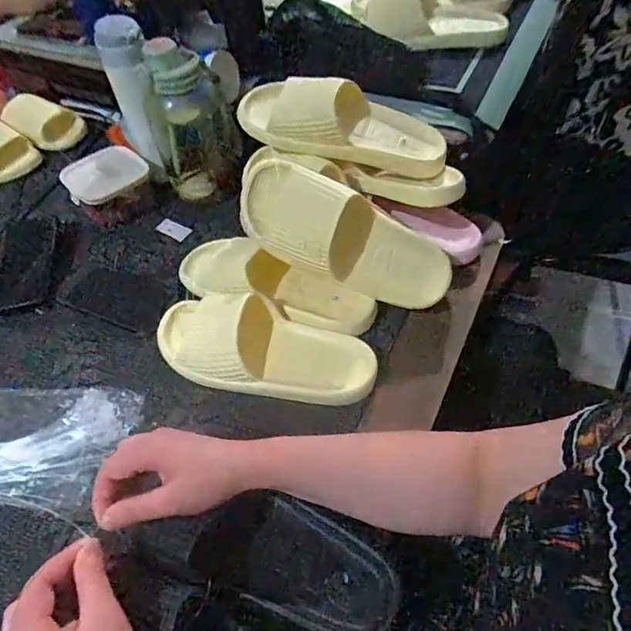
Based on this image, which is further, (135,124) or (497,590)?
(135,124)

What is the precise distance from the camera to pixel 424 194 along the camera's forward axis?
596 mm

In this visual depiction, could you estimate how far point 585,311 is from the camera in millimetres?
1363

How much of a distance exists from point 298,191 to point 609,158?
1.767 feet

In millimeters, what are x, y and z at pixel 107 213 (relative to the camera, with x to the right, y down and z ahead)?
(-305, -150, 723)

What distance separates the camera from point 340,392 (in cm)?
51.5

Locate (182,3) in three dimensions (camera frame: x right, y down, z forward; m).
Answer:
(-0.227, -0.533, 0.842)

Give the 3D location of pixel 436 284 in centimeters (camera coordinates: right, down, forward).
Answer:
(13.5, -3.5, 55.3)

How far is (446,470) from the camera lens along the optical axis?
16.71 inches

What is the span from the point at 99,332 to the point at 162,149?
28.4cm

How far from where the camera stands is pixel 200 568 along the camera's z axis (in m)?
0.40

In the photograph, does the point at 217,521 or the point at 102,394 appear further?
the point at 102,394

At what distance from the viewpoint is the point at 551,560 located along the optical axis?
27.9 cm

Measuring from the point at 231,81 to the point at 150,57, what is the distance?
143 mm

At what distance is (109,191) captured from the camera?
0.70 metres

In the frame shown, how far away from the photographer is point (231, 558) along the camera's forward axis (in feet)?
1.35

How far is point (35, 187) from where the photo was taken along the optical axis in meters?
0.81

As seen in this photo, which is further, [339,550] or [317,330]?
[317,330]

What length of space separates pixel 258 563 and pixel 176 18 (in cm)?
87.0

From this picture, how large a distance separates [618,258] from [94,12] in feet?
3.44

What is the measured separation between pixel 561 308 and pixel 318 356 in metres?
1.06

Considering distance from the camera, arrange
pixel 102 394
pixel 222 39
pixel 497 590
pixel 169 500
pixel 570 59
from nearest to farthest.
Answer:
1. pixel 497 590
2. pixel 169 500
3. pixel 102 394
4. pixel 570 59
5. pixel 222 39

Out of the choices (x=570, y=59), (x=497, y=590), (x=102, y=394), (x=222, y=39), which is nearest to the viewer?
(x=497, y=590)
